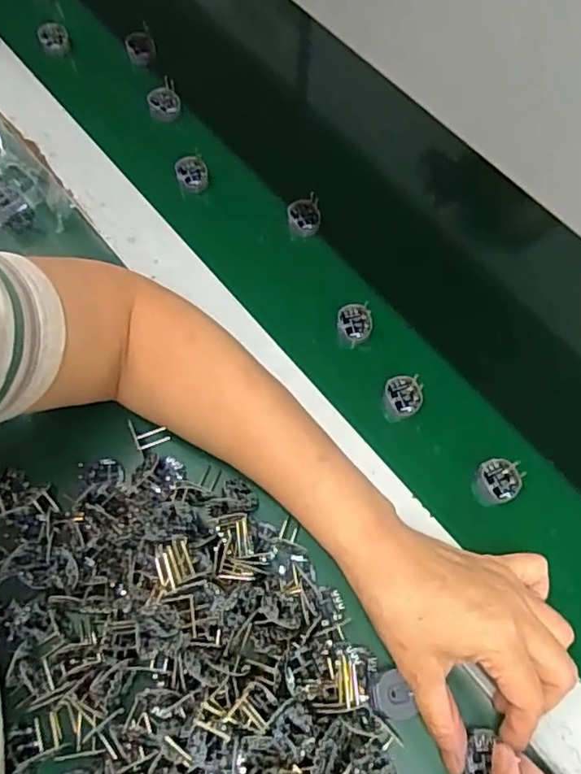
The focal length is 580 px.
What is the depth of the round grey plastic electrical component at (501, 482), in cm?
40.6
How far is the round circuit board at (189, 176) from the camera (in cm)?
50.7
